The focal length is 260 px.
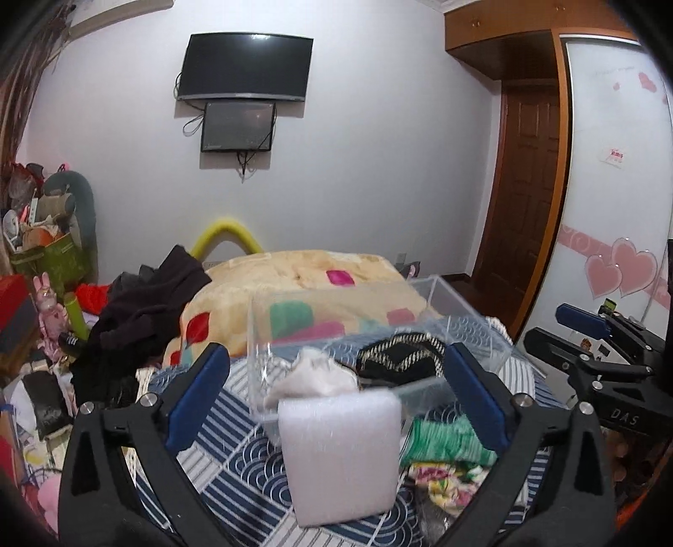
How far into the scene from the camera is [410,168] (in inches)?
65.01

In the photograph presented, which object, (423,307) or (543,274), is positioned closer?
(423,307)

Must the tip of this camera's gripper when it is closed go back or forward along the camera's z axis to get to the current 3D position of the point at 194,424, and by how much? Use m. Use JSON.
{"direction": "back", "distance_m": 0.063}

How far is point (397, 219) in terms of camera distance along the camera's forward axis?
1.787m

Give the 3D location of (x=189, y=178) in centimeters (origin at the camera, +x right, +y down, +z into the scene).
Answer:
(-81.5, -51.6, 119.4)

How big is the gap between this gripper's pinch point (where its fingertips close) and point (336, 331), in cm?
20.4

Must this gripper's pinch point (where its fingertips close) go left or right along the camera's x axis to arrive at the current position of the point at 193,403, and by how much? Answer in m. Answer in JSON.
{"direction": "left", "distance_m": 0.049}

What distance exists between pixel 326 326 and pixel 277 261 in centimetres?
54.5

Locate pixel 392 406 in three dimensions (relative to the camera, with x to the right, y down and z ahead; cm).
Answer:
(3.5, 8.5, 14.6)

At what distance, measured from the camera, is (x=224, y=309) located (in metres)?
0.548

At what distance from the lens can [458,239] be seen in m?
2.091

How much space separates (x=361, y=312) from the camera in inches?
12.99

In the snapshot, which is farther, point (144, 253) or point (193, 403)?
point (144, 253)

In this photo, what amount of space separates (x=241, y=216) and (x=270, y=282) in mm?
890

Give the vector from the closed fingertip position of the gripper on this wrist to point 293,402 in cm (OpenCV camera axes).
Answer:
(-2.7, 4.7, 1.7)

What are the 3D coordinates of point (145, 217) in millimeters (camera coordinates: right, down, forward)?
(-1102, -314, 1168)

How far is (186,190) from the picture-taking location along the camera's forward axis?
1.214 m

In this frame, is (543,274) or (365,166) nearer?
(543,274)

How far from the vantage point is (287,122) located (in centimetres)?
126.2

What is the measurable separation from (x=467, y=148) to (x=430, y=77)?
0.657 metres

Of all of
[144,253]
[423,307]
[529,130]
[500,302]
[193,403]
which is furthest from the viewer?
[500,302]

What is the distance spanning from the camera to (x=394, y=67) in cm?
129.1

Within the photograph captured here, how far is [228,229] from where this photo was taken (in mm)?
1388

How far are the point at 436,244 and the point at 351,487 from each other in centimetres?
209.7

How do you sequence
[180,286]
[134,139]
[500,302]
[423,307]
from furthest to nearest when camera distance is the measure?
[500,302] > [134,139] > [180,286] > [423,307]

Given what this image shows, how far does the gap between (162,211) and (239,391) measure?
1.387 meters

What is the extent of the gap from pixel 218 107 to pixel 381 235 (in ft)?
4.374
